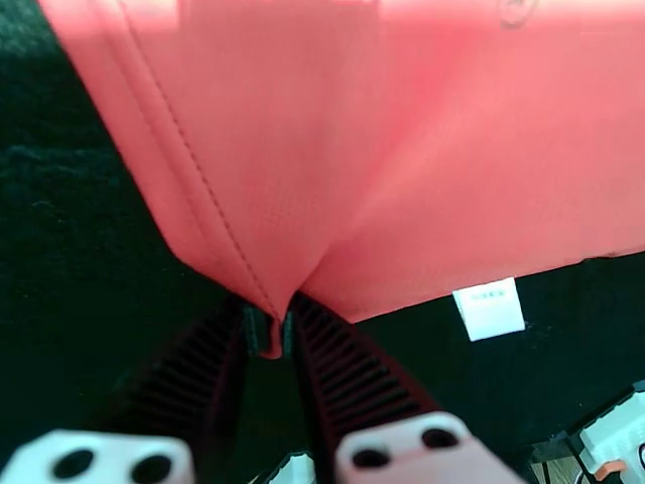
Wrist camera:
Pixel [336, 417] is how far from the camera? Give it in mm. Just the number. 85
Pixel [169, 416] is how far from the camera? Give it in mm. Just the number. 83
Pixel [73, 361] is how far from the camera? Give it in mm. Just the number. 193
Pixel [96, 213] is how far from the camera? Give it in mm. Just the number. 150
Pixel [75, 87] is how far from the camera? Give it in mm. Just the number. 125
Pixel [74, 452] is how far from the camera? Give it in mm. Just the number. 71
